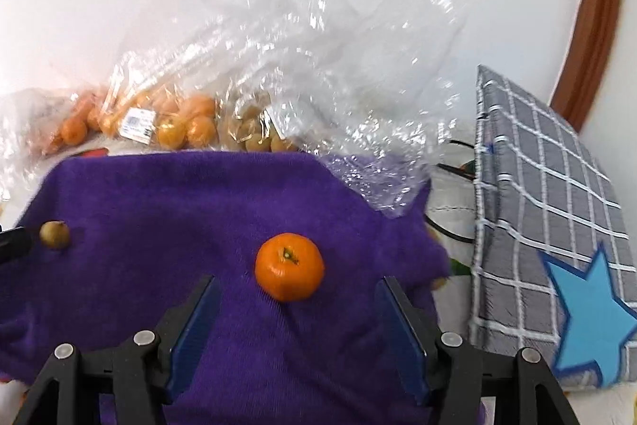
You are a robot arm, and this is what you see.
[INFO] the small orange fruit at pixel (287, 263) depth (from camera): 16.6 centimeters.
[INFO] the small orange fruit at pixel (287, 263) width: 4.1 centimeters.
[INFO] the towel at pixel (304, 378) distance from viewpoint: 14.7 centimeters.
[INFO] Euclidean the small orange fruit at pixel (287, 263)–the towel at pixel (304, 378): 6.9 centimeters.
